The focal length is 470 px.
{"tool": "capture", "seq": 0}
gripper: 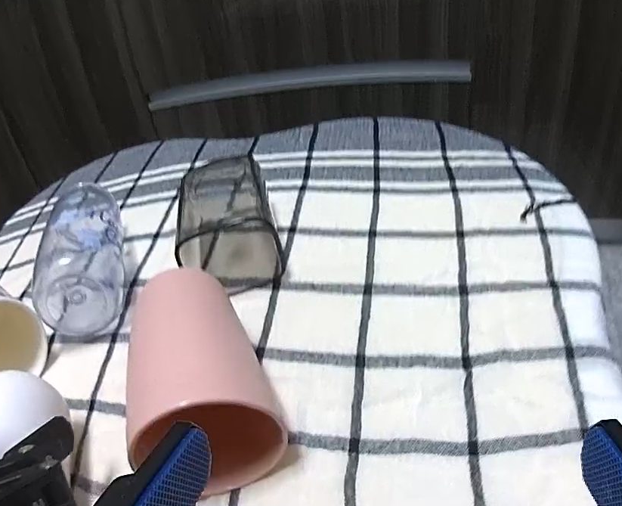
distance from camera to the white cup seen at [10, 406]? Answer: ~19.8 cm
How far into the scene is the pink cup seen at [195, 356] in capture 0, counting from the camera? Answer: ~19.2 cm
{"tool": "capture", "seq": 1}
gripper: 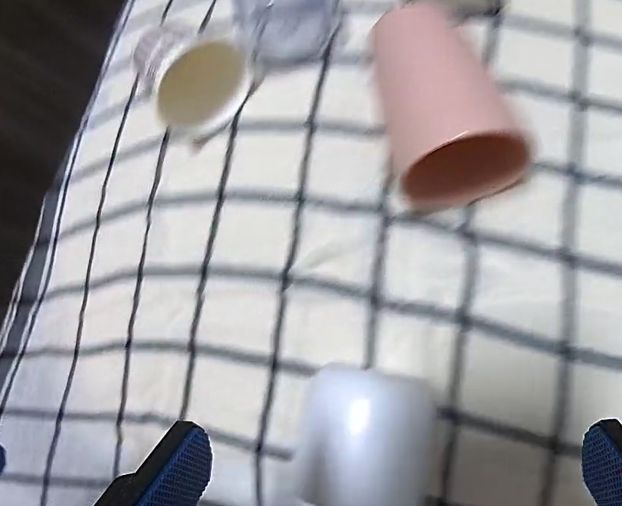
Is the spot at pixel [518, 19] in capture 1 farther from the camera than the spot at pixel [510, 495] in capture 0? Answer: yes
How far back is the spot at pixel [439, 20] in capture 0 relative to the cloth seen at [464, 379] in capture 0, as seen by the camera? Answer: ~43.1 cm
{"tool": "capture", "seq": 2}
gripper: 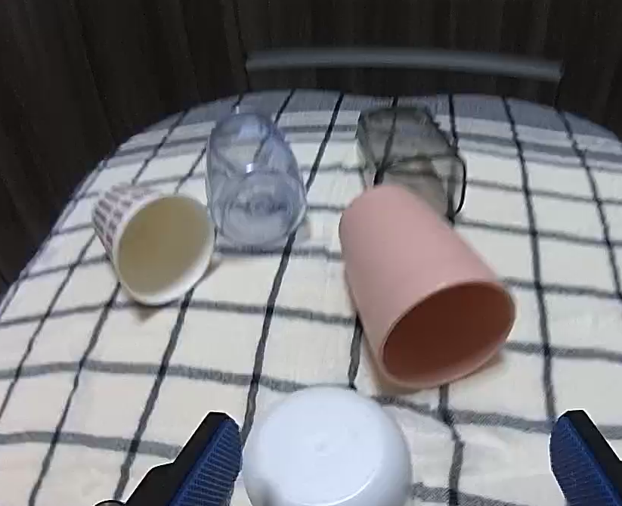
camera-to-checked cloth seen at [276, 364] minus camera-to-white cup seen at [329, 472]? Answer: ~11.6 cm
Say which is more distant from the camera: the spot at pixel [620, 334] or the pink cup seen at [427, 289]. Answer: the spot at pixel [620, 334]
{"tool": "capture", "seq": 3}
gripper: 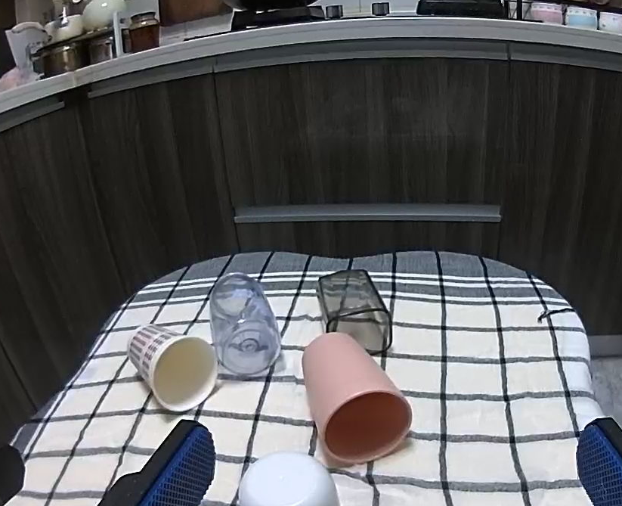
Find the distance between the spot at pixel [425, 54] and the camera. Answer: ~81.6 cm
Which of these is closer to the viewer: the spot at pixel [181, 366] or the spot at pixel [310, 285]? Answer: the spot at pixel [181, 366]
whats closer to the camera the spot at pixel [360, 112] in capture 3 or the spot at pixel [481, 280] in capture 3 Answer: the spot at pixel [481, 280] in capture 3
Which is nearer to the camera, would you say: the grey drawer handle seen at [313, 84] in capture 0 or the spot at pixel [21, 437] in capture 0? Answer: the spot at pixel [21, 437] in capture 0
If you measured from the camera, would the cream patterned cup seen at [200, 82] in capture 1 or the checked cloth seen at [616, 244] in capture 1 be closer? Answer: the checked cloth
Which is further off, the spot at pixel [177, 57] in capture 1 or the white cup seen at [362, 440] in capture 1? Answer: the spot at pixel [177, 57] in capture 1
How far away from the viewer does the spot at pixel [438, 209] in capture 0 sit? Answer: ~34.3 cm
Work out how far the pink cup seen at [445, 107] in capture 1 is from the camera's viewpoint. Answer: ~20.0 cm
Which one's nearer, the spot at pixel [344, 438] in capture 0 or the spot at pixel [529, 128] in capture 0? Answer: the spot at pixel [344, 438] in capture 0
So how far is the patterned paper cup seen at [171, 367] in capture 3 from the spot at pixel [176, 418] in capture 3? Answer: ~5.1 cm
